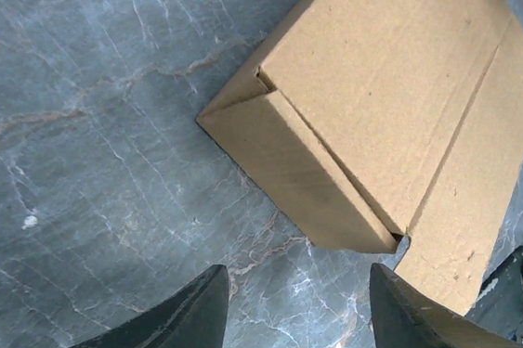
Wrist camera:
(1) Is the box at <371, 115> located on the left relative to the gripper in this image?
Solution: no
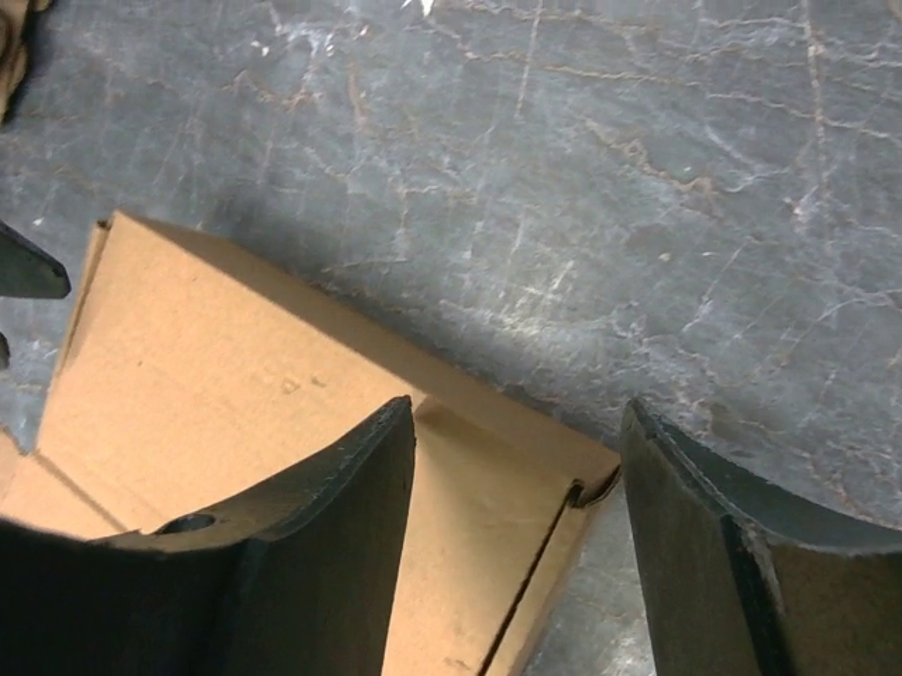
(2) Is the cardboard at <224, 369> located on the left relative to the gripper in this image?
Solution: yes
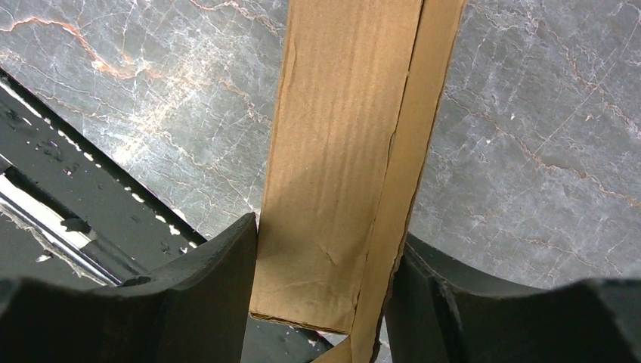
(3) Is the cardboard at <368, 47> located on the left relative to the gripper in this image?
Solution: no
